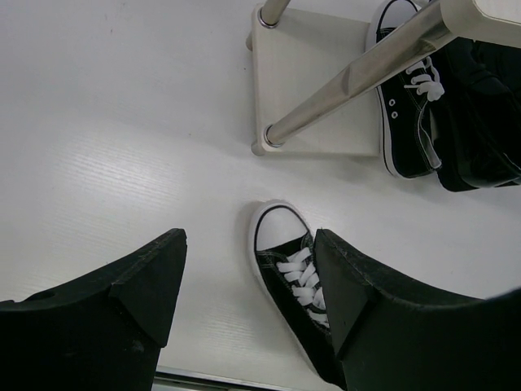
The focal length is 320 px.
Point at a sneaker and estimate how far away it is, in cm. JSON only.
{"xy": [281, 238], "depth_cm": 40.9}
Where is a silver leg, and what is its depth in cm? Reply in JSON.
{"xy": [424, 34], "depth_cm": 16.7}
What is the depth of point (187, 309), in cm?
42.0
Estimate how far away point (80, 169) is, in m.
0.39
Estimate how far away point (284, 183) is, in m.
0.48
